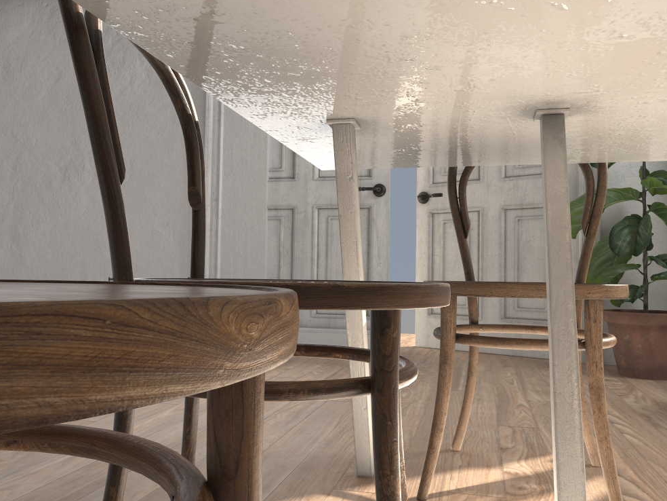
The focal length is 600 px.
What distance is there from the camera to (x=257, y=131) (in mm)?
3862

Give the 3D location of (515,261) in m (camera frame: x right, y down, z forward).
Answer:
(1.09, 0.07, 3.61)

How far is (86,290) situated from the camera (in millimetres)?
305

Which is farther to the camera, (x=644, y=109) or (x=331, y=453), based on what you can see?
(x=331, y=453)

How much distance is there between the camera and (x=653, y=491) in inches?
51.7

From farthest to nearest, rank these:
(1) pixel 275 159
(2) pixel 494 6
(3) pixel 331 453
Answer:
1. (1) pixel 275 159
2. (3) pixel 331 453
3. (2) pixel 494 6

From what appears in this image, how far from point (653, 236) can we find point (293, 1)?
320 centimetres

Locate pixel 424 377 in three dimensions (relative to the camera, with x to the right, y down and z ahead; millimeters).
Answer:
(418, 583, 2754)

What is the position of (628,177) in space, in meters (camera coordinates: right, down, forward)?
(1.63, -0.40, 3.33)

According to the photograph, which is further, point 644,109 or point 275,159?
point 275,159

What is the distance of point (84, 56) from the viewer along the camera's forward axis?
27.3 inches

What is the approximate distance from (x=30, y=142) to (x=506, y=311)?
11.3ft

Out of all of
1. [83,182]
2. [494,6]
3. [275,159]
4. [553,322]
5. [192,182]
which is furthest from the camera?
[83,182]

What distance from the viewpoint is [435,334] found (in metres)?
1.36

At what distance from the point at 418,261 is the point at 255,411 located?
146 inches

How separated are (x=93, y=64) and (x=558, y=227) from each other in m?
0.71

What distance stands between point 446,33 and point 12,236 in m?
4.30

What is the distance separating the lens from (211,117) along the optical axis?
12.9 ft

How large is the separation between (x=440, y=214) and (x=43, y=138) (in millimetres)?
2816

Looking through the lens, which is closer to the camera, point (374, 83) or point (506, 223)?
point (374, 83)

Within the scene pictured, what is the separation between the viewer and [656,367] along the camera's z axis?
278 cm

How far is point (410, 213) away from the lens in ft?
147

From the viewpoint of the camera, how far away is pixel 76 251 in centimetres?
414
